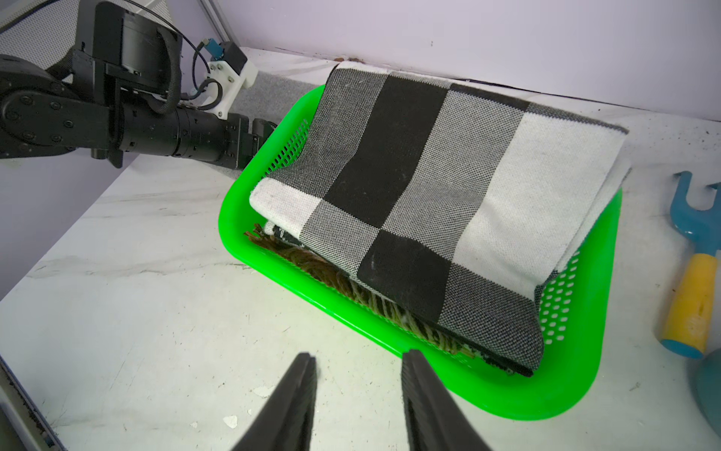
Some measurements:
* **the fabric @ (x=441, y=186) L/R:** right
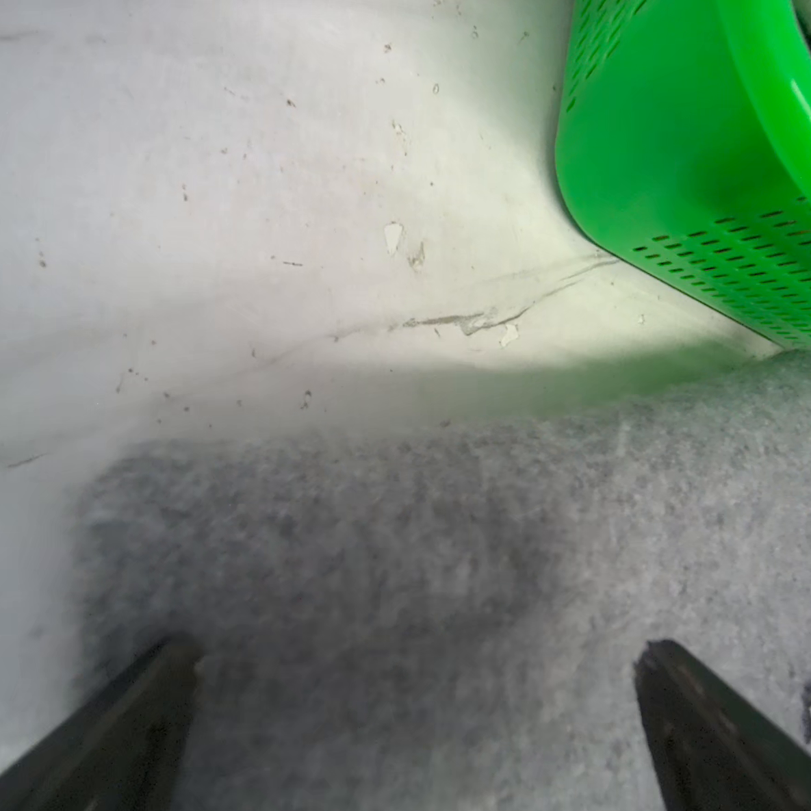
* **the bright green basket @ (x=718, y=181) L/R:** right
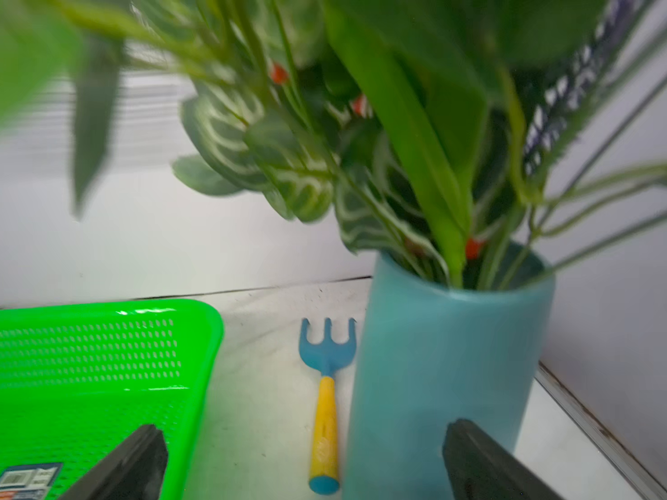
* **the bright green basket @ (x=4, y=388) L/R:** left
